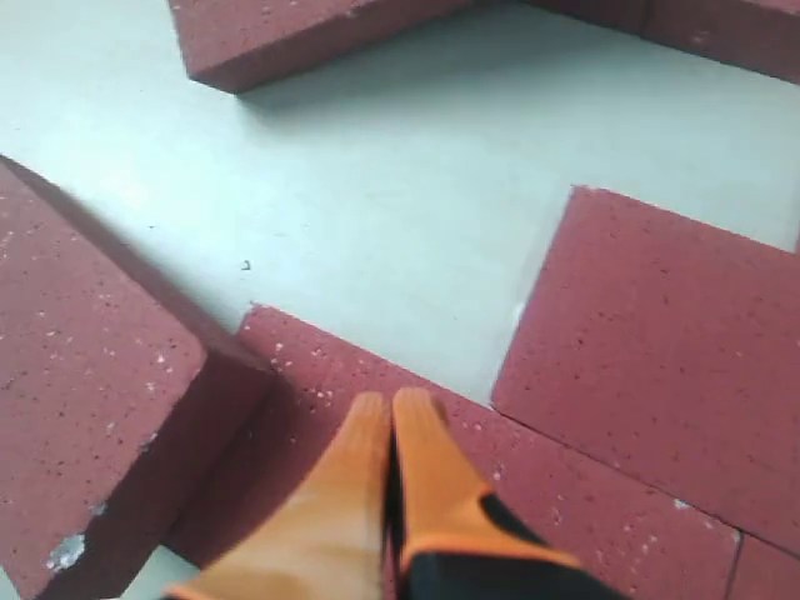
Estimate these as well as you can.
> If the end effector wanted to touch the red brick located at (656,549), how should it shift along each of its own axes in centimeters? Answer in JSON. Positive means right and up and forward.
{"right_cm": 10.7, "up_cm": -12.2, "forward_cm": 9.6}
